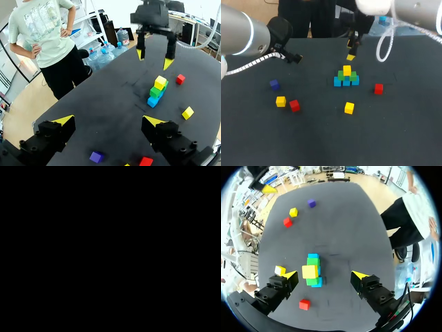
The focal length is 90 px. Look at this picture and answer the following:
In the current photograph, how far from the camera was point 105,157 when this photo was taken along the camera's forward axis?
225mm

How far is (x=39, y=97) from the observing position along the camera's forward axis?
169.1 cm

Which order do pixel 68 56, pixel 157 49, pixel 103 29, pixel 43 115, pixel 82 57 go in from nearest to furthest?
pixel 43 115, pixel 157 49, pixel 68 56, pixel 82 57, pixel 103 29

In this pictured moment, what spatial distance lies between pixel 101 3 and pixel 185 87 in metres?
2.247

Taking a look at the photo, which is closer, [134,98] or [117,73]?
[134,98]

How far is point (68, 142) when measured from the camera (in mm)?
277

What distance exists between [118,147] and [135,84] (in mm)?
260

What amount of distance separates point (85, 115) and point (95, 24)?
182.4cm

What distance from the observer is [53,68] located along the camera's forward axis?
551 millimetres

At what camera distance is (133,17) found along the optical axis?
0.563ft

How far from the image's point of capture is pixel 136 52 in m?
0.545

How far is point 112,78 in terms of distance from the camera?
0.450 metres

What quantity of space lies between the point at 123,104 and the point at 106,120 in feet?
0.292

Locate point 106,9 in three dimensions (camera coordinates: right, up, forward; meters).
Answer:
(-0.073, 1.715, 1.677)

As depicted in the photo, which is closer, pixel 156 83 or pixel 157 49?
pixel 156 83

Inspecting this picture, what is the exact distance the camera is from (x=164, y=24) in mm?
161

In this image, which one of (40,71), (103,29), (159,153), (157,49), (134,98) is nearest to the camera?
(159,153)

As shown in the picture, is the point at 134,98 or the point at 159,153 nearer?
the point at 159,153

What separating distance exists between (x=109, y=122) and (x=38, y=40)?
0.590 meters

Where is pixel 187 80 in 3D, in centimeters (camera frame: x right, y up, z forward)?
(36.0, 1.0, 32.3)

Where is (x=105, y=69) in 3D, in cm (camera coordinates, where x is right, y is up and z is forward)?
(-2.8, 7.5, 50.6)

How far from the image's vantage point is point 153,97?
0.953 ft

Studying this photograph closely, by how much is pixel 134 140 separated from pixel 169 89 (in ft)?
0.792
